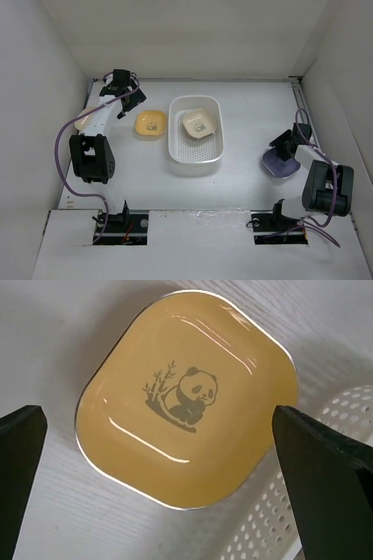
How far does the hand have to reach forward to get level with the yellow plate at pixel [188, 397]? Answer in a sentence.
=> The forward offset of the yellow plate at pixel [188, 397] from the gripper's fingertips along the gripper's pointing direction is 0.090 m.
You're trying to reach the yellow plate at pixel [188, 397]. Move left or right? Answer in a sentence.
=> The yellow plate at pixel [188, 397] is positioned to the gripper's right.
